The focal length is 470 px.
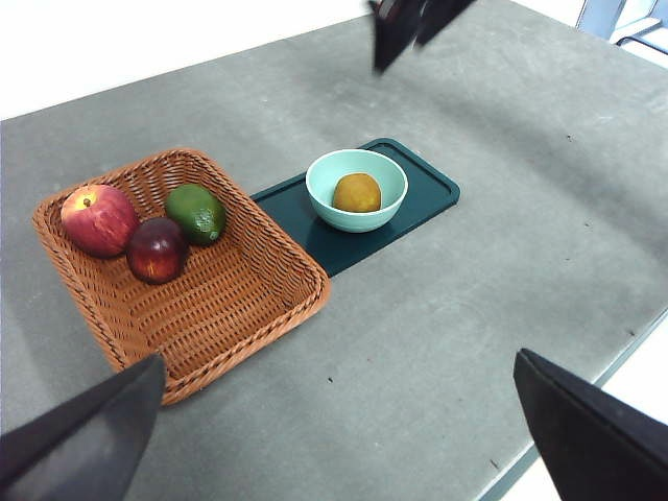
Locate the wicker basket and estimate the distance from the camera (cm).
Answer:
(210, 303), 49.2 cm

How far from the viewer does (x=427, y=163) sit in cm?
67.7

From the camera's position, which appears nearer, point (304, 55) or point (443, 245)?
point (443, 245)

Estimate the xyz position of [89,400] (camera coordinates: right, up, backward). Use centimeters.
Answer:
(-5.1, -3.0, -9.6)

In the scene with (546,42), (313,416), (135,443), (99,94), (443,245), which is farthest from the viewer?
(546,42)

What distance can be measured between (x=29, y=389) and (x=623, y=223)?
690mm

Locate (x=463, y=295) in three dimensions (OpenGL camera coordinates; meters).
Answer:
(0.135, -0.050, -0.524)

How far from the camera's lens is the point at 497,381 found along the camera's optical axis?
0.456 metres

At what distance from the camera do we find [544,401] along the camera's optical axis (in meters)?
0.105

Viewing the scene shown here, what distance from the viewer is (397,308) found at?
50.8 cm

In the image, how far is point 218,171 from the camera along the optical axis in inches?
21.74

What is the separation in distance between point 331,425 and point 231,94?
57.6 centimetres

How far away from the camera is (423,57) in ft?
2.945

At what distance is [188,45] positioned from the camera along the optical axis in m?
0.821

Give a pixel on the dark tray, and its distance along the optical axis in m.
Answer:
[423, 188], 0.643 m

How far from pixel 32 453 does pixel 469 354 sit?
440 mm

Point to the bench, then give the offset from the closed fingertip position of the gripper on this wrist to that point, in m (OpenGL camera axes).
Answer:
(438, 346), offset (0.097, -0.066, -0.355)

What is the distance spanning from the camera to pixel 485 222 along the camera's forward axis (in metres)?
0.605

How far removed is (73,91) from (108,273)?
0.404 metres

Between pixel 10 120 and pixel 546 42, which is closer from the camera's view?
pixel 10 120
